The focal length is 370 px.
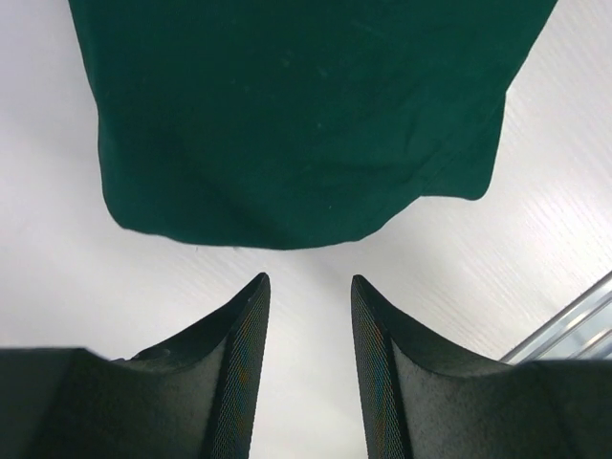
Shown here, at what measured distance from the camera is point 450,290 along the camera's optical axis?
0.29 m

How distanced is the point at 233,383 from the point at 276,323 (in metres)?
0.21

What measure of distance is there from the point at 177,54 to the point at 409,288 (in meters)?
0.22

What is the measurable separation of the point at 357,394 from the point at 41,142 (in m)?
0.30

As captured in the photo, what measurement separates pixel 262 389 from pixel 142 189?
189mm

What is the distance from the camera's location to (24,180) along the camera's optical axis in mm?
240

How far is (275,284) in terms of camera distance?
279 mm

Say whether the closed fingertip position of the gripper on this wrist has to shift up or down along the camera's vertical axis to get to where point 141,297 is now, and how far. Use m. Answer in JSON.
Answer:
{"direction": "down", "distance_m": 0.028}

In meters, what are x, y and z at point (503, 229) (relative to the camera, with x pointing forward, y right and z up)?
(0.276, 0.145, 0.002)

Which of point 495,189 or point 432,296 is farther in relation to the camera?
point 432,296

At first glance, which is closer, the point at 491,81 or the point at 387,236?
the point at 491,81

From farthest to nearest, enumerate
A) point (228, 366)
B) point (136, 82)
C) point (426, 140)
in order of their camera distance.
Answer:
point (426, 140)
point (136, 82)
point (228, 366)

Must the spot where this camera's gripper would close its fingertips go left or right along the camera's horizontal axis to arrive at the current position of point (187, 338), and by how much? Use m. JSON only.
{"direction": "left", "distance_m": 0.026}

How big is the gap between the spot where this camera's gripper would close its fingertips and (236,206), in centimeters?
11.3

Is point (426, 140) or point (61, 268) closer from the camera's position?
point (426, 140)

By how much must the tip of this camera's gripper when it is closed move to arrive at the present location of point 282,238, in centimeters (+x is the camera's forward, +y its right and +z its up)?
(11.1, -1.6, 1.6)

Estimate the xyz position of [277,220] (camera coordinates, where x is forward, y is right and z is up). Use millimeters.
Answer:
(251, -20, 8)

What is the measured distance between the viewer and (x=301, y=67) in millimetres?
214

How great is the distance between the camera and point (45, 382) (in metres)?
0.03

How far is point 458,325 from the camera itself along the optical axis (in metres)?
0.31

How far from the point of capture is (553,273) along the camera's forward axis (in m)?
0.29

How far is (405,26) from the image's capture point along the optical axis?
20.6 cm

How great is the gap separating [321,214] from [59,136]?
0.17 metres

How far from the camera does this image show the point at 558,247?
0.29 meters

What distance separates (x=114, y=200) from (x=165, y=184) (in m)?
0.04

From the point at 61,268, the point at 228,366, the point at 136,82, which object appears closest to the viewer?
the point at 228,366

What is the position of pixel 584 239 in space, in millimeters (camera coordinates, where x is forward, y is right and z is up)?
(285, 214, -6)
